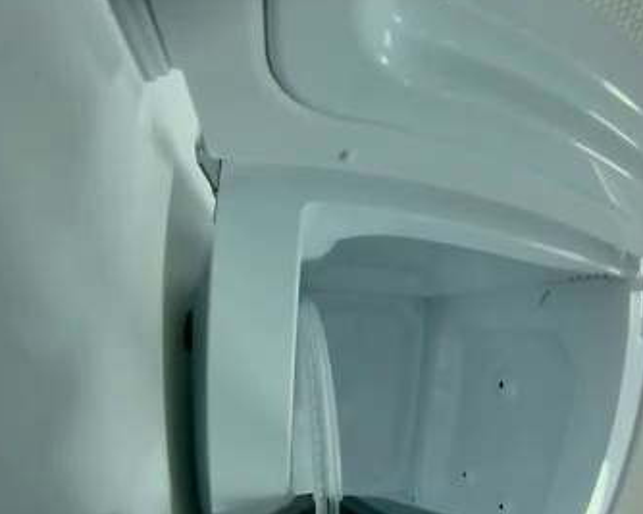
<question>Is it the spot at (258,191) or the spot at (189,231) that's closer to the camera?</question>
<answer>the spot at (258,191)</answer>
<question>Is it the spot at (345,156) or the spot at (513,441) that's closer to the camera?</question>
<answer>the spot at (345,156)</answer>
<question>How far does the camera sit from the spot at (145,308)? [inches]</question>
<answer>about 3.3 inches</answer>
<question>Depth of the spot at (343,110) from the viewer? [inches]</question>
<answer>about 2.6 inches</answer>
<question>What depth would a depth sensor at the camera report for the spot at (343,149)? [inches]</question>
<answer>about 3.1 inches</answer>
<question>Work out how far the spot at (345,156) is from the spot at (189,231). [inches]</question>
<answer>about 2.9 inches</answer>
